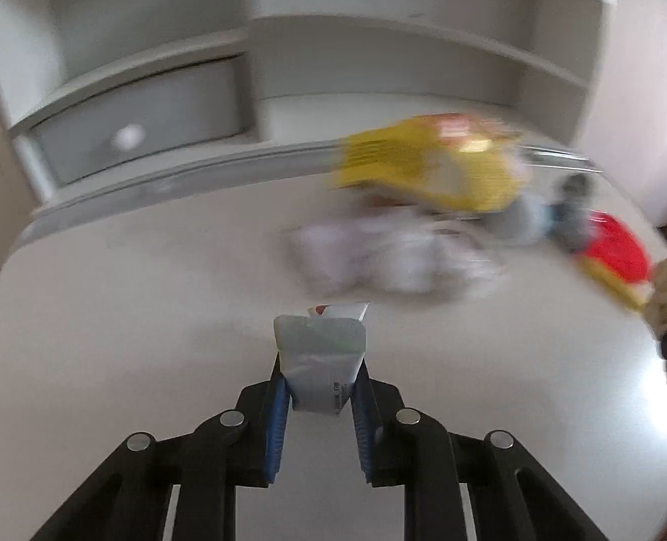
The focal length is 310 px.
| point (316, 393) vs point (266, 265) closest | point (316, 393) |
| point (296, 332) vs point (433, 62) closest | point (296, 332) |
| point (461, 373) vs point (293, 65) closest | point (461, 373) |
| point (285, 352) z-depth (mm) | 96 |
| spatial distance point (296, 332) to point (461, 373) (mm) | 91 |
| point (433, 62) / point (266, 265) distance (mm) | 420 |
